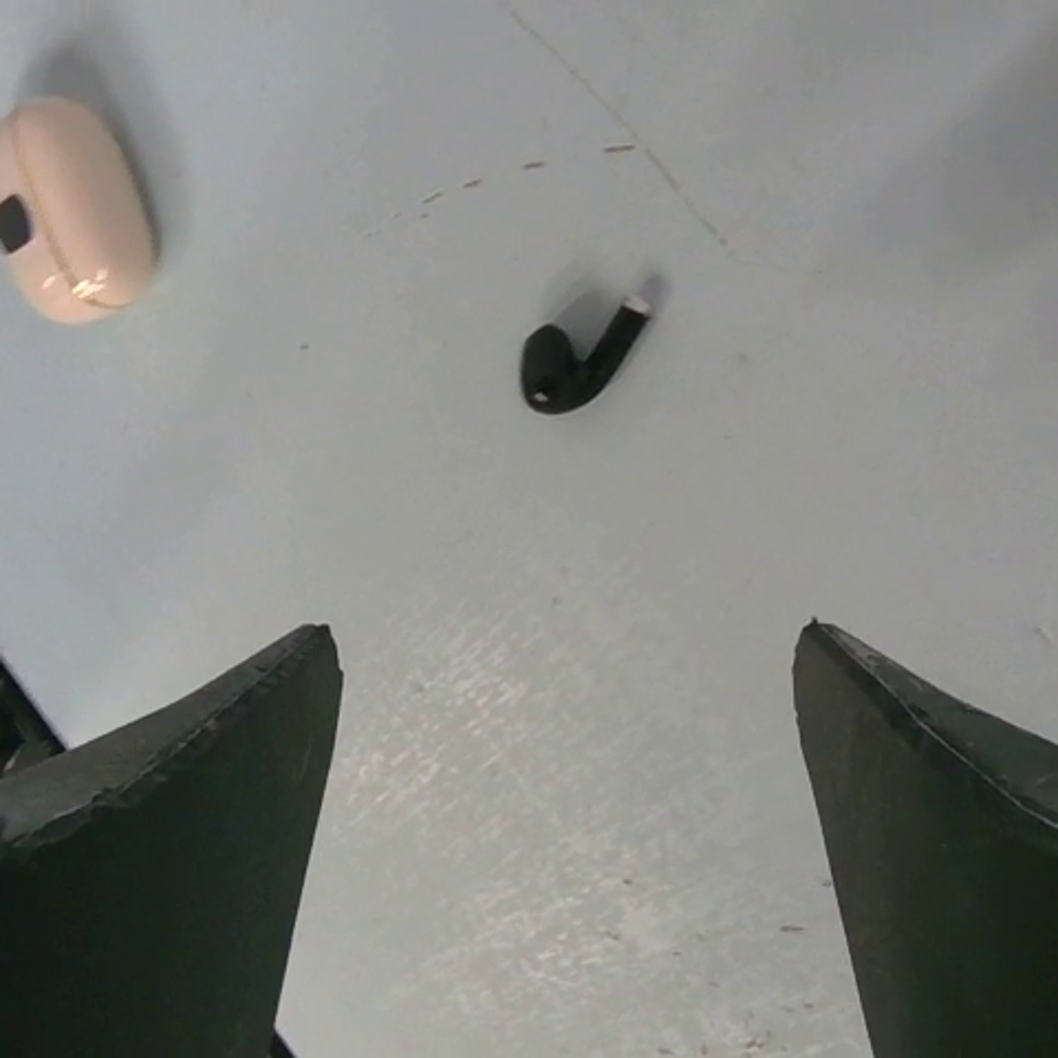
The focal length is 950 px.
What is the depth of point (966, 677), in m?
0.18
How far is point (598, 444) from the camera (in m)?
0.20
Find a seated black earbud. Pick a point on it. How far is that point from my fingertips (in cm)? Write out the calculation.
Where the fingertips would meet: at (566, 642), depth: about 14.9 cm
Seated black earbud: at (565, 380), depth: about 19.4 cm
Ahead = object depth - fingertip depth = 19.4 - 14.9 = 4.5 cm
Right of the fingertips: about 0.0 cm
Down from the fingertips: about -4.8 cm
Straight-line distance = sqrt(ahead^2 + right^2 + down^2) = sqrt(4.5^2 + 0.0^2 + (-4.8)^2) = 6.6 cm
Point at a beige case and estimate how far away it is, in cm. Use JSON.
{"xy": [65, 208], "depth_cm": 23.2}
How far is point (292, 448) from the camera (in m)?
0.25
